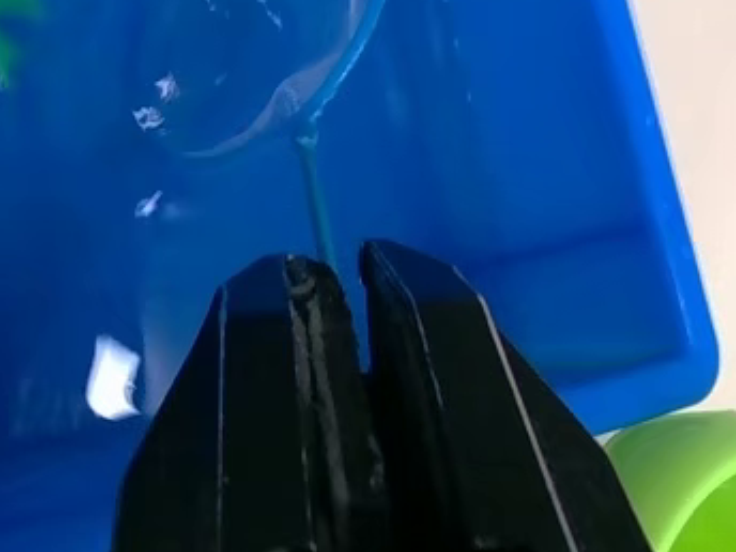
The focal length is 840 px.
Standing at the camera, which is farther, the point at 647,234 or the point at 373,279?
the point at 647,234

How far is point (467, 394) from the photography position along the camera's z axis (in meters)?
0.068

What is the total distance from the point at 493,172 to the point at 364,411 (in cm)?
15.9

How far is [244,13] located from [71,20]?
0.041m

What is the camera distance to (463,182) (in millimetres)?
224

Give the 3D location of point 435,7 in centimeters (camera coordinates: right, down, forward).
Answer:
(1.8, -7.2, 22.2)

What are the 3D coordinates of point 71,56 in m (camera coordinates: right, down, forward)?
(-0.067, -0.050, 0.181)

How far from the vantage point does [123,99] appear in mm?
185

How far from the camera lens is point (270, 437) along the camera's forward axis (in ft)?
0.206

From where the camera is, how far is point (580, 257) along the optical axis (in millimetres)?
205

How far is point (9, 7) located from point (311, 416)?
0.149 m

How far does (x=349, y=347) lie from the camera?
7.4 cm

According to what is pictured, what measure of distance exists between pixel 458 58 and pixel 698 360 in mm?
94

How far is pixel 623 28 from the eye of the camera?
0.192 meters

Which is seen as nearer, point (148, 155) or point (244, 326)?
point (244, 326)

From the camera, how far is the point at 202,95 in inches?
7.54
